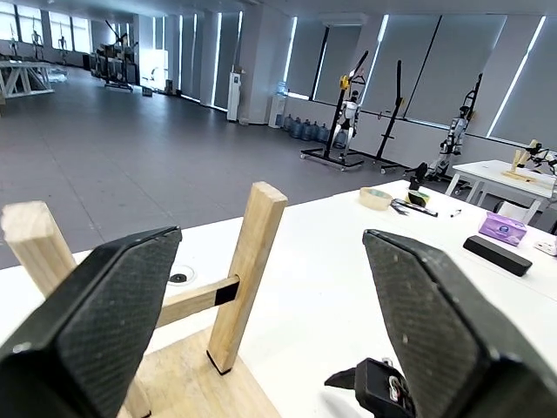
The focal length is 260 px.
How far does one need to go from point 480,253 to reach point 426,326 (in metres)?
0.918

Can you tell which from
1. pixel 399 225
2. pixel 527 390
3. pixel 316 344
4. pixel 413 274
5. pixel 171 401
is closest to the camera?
pixel 527 390

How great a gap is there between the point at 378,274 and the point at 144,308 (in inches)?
2.89

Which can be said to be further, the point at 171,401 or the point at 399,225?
the point at 399,225

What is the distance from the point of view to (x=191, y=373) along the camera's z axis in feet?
0.955

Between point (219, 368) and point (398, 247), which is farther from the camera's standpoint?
point (219, 368)

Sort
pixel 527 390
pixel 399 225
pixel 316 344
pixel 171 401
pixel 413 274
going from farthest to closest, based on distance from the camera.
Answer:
pixel 399 225
pixel 316 344
pixel 171 401
pixel 413 274
pixel 527 390

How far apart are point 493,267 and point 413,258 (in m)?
0.879

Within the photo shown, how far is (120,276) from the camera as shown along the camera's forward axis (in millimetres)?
64

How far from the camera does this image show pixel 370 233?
0.095 m

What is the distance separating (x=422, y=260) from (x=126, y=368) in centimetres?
7.9

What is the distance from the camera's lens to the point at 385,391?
242mm

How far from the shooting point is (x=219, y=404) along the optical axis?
10.73 inches

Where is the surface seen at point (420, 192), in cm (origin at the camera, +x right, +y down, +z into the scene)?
(66.5, -14.7, 124.1)

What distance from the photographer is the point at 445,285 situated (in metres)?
0.059

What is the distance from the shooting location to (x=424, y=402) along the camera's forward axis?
0.201 feet

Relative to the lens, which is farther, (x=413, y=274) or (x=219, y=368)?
(x=219, y=368)

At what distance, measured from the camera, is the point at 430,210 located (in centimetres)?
104.5

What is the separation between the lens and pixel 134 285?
0.070 meters

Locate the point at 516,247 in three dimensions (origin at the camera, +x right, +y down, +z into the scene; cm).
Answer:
(80.2, 8.3, 89.0)

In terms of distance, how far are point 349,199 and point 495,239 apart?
0.522 m

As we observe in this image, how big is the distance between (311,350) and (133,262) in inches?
14.53

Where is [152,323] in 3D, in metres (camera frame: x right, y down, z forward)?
(-0.039, 0.031, 0.081)
